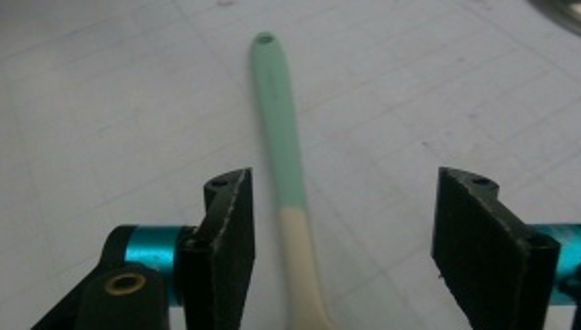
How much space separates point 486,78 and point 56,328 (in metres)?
0.191

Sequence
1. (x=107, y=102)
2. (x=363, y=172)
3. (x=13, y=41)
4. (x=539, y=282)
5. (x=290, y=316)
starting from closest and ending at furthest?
(x=539, y=282)
(x=290, y=316)
(x=363, y=172)
(x=107, y=102)
(x=13, y=41)

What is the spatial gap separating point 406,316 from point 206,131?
0.361ft

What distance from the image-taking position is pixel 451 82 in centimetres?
19.7

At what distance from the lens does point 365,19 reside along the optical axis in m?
0.232

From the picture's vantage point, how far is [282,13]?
242 mm

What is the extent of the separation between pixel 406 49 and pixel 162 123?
11.9 cm

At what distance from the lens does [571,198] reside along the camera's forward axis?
0.507ft

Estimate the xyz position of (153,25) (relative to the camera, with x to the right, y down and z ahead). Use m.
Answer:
(-0.074, -0.076, 0.246)

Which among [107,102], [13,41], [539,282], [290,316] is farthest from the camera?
[13,41]

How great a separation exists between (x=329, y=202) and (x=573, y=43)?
0.146 meters

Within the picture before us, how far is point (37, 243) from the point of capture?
0.163m

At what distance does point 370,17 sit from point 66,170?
0.534 feet

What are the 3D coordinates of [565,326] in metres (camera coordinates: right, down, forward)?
(0.071, 0.042, 0.110)

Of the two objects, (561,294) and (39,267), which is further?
(39,267)

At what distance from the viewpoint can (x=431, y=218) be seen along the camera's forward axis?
6.07 inches

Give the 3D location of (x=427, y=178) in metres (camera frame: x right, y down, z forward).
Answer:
(0.051, 0.005, 0.166)

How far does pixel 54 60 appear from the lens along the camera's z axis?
23.4 cm

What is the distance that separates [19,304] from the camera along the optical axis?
0.148 meters

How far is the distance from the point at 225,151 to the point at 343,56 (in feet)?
0.253

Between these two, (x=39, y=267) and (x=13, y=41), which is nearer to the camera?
(x=39, y=267)

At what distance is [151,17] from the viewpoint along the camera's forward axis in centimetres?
25.1
